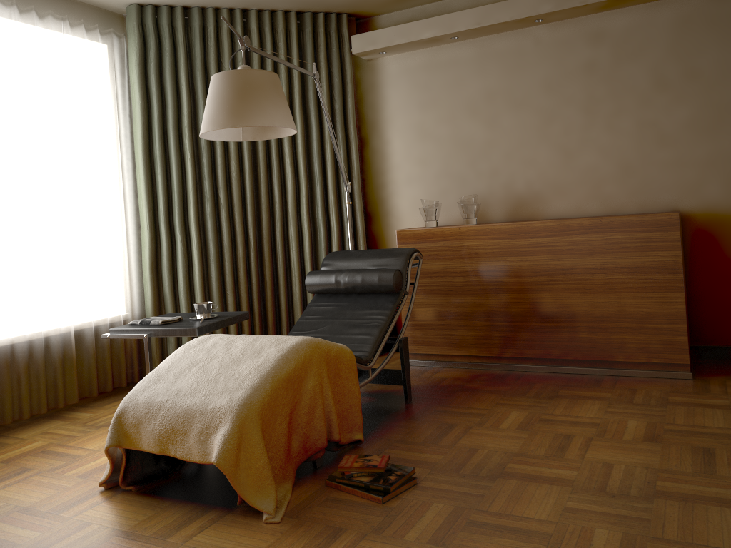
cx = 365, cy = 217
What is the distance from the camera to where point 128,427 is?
92.6 inches

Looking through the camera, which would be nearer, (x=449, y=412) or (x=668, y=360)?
(x=449, y=412)

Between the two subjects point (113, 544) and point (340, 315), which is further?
point (340, 315)

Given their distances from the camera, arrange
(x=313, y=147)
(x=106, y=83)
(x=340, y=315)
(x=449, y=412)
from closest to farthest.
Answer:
(x=449, y=412) < (x=340, y=315) < (x=106, y=83) < (x=313, y=147)

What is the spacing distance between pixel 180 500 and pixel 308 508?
1.62 ft

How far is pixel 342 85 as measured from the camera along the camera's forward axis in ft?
15.1

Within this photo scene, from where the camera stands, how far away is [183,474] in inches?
100

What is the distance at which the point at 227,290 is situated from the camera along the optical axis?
4.22m

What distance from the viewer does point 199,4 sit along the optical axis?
13.7ft

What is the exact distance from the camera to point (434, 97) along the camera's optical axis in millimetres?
4468

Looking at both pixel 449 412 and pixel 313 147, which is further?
pixel 313 147

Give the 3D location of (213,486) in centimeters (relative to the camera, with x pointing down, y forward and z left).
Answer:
(103, 240, 58)

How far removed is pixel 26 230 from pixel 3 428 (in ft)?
3.49

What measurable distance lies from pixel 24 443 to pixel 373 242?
255 cm

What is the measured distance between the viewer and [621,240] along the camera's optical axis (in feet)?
11.5

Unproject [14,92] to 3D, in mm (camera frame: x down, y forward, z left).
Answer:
(-684, 3454, 1922)

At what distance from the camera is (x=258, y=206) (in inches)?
173

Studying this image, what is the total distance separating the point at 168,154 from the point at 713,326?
353 centimetres

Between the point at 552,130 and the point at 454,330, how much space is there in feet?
4.73

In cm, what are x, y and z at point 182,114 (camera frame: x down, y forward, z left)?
(-68, 417, 121)

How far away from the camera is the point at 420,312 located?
4.09m

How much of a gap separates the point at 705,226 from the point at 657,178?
1.27 ft

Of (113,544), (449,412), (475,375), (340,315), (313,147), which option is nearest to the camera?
(113,544)
